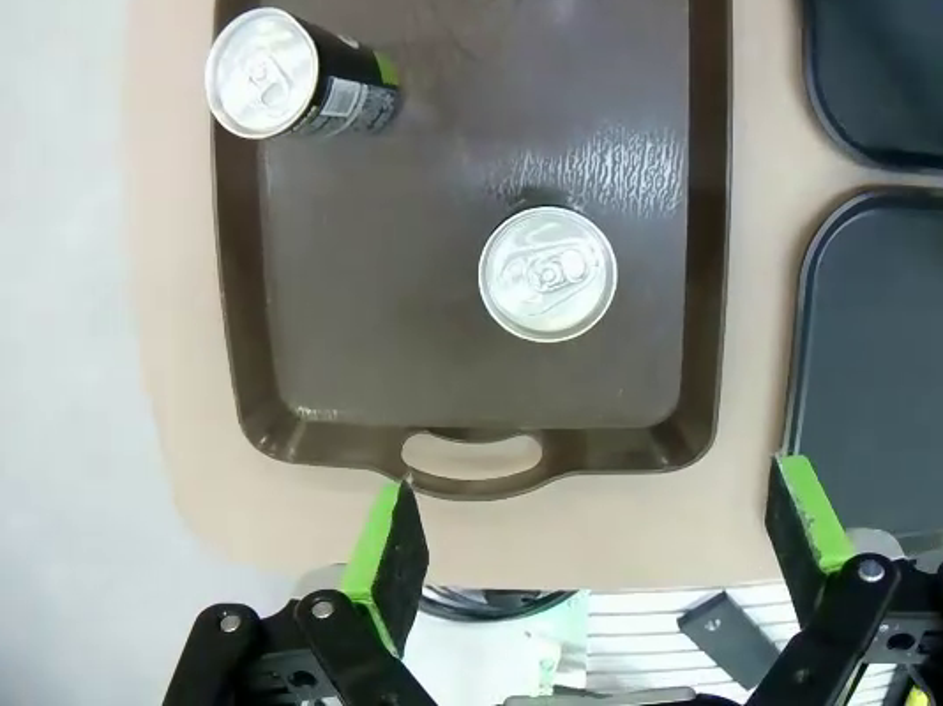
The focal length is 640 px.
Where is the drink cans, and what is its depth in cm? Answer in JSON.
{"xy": [548, 274], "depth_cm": 23.5}
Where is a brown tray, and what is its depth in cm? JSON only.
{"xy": [705, 212], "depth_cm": 34.6}
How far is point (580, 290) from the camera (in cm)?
23.8
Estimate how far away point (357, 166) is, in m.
0.345
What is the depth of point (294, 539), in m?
0.404
